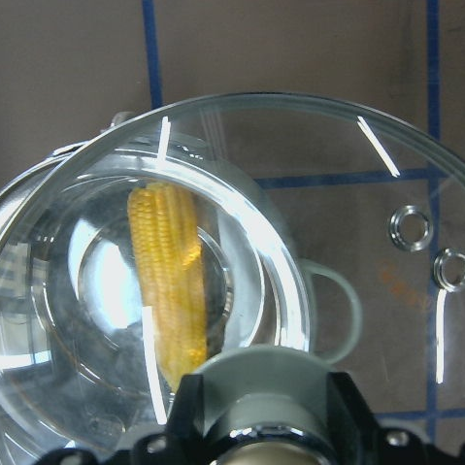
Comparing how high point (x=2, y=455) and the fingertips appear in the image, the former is lower.
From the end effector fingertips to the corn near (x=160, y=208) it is 14.7 cm.
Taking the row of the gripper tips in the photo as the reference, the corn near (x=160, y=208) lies above it.
